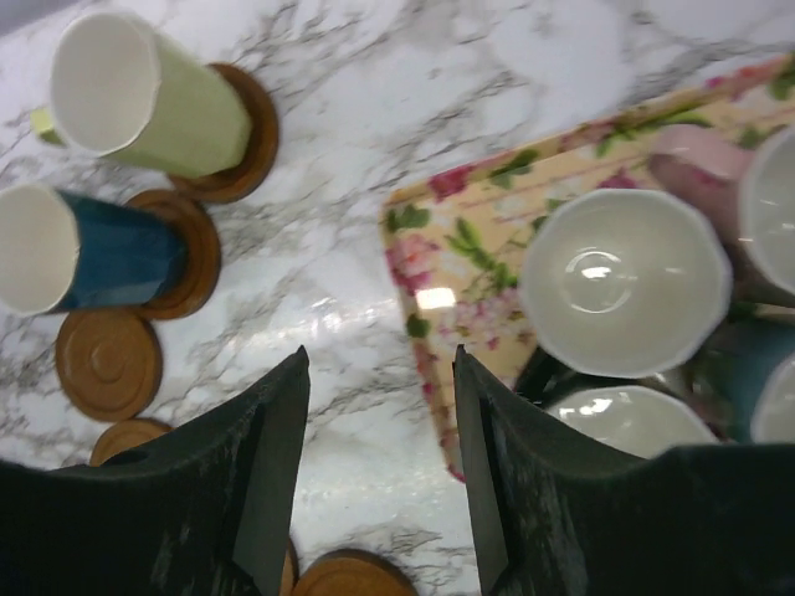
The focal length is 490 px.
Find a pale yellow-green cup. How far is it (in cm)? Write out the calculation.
Pixel: (133, 99)
Edges: (135, 164), (165, 37)
Size in pixels = sqrt((165 - 135)^2 + (164 - 37)^2) = 130 px
Actual size ≈ 7.5 cm
Distance from the camera = focal length * actual size / size in pixels = 490 * 7.5 / 130 = 28.3 cm
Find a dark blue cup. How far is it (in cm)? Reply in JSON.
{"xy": [76, 251], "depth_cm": 28.8}
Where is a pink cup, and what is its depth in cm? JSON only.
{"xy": [743, 189], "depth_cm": 19.6}
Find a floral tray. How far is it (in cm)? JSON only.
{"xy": [460, 229], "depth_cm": 34.3}
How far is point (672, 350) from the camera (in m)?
0.205
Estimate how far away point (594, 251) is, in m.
0.222
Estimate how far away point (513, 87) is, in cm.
33.3
